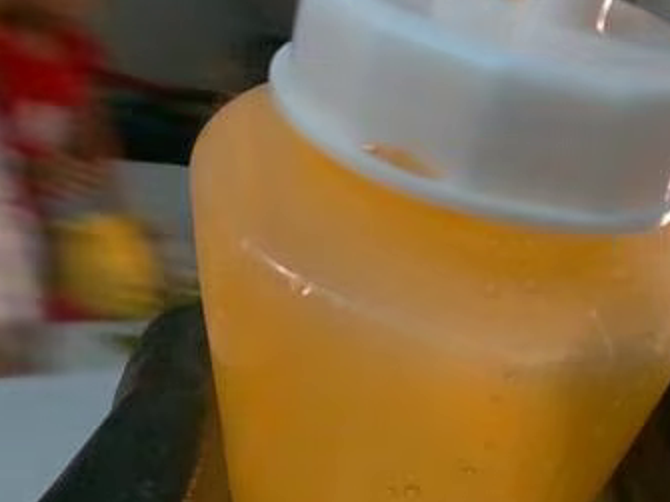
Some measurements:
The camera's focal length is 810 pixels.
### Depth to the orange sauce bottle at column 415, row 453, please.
Looks like 2.5 inches.

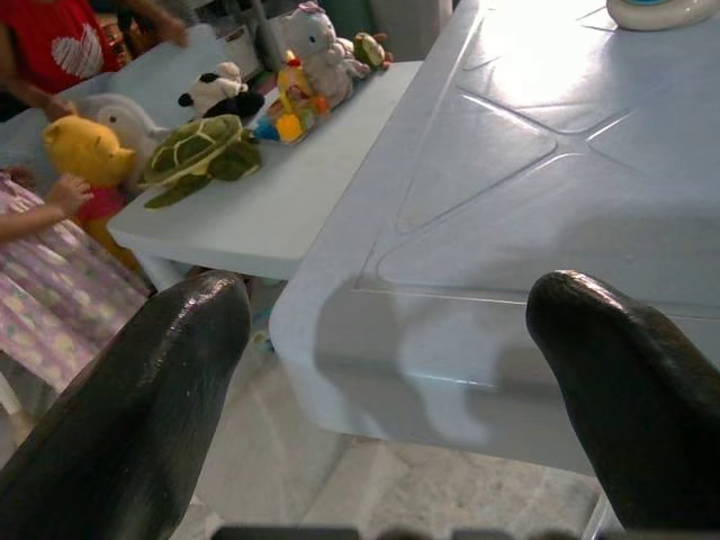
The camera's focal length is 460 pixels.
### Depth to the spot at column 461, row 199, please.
Looks like 7.5 inches.

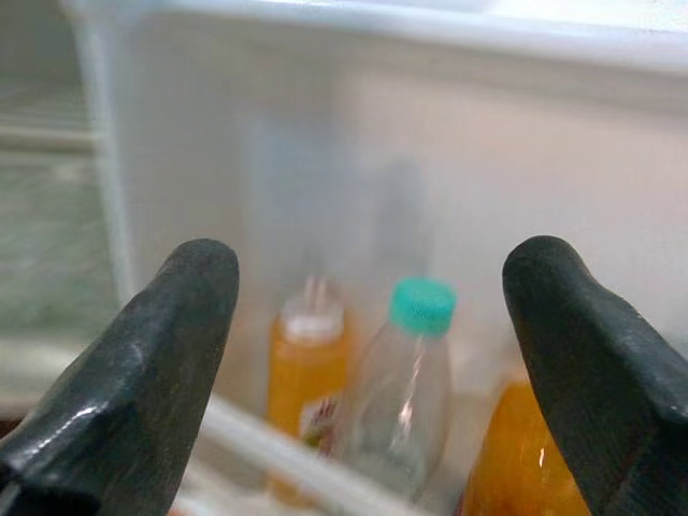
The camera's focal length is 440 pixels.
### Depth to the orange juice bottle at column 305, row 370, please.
Looks like 9.2 inches.

